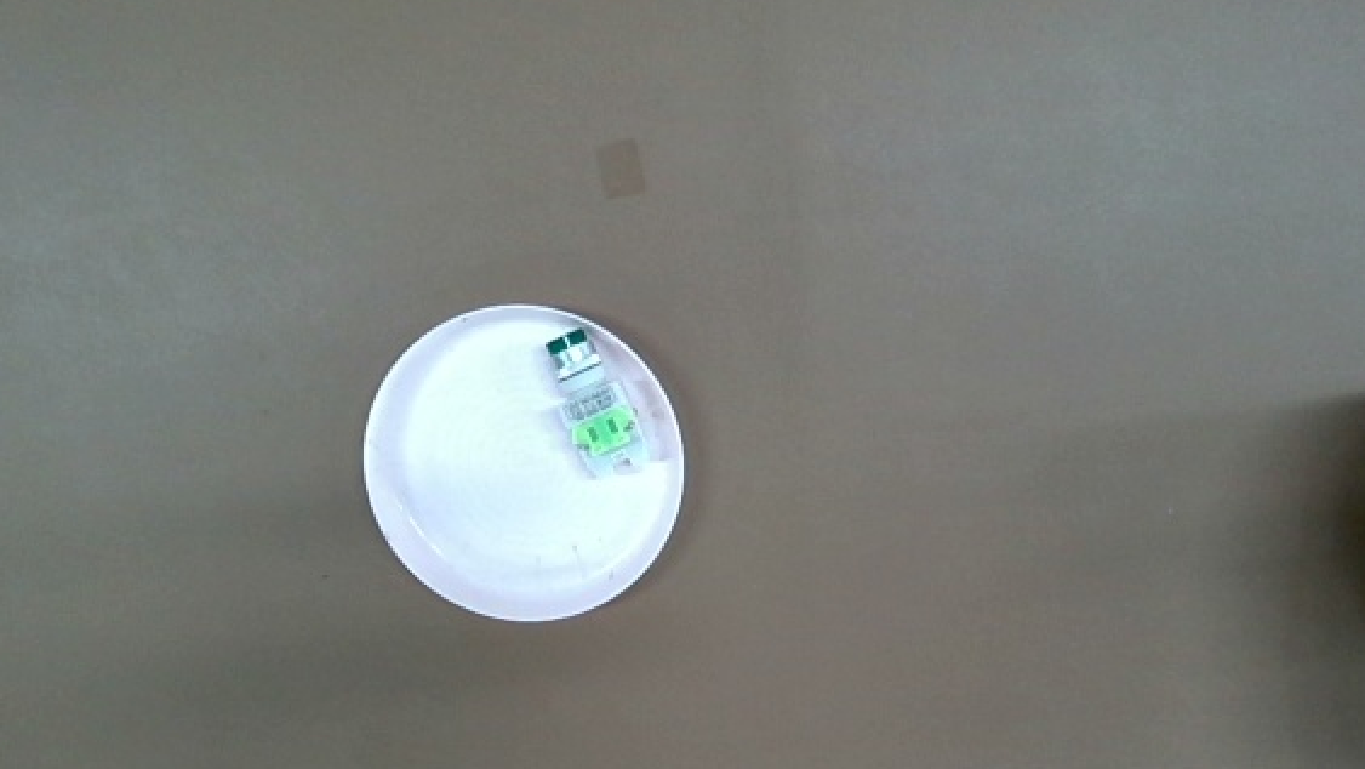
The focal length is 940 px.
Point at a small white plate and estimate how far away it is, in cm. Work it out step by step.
Location: (486, 498)
Edge pixels: (364, 463), (682, 463)
Apparent size = 682 - 364 = 318 px
Actual size ≈ 18.4 cm
Distance = focal length * actual size / apparent size = 940 * 18.4 / 318 = 54.4 cm
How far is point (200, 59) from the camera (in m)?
0.520
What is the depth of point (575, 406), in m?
0.523
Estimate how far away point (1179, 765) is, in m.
0.587
